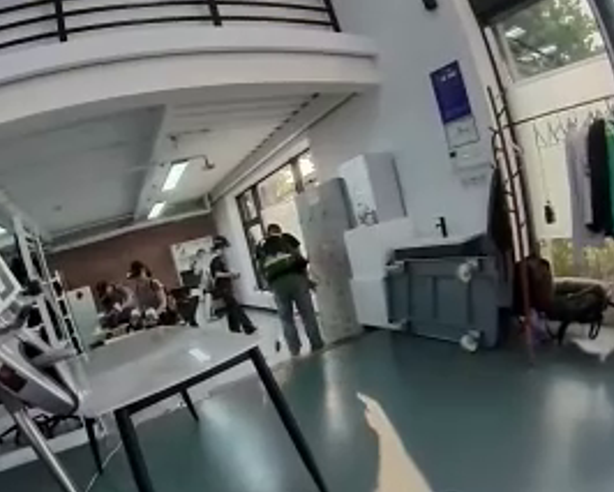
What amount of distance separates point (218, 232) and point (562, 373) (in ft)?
16.070

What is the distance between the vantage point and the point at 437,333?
110.39 inches

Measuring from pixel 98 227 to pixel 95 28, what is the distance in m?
3.253

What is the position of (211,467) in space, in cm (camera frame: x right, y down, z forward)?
(-47.4, 112.9, 150.7)

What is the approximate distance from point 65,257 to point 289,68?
419.2 cm

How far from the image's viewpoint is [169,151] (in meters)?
4.322

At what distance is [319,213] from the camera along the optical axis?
13.301 feet

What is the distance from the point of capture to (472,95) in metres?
2.712

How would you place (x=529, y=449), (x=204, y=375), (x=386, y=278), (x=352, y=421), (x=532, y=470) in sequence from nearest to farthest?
(x=204, y=375), (x=532, y=470), (x=529, y=449), (x=352, y=421), (x=386, y=278)

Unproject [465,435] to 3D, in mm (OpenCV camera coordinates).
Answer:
(775, 840, 1445)

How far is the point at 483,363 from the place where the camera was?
7.103ft

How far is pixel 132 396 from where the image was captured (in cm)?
83.2

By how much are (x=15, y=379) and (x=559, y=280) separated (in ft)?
10.403

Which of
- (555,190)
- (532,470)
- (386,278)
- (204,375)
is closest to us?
(204,375)

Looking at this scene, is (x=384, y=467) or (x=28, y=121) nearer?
(x=384, y=467)

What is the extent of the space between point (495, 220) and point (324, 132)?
2.394 meters

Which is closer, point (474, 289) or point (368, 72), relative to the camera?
point (474, 289)

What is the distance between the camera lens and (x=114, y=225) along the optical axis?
496.3cm

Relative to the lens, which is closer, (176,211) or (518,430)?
(518,430)

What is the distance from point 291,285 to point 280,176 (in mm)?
2373

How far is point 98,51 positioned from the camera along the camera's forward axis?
2152 millimetres

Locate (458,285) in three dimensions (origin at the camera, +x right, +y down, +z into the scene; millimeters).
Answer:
(1157, 264, 2637)

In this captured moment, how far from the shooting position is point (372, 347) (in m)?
2.974
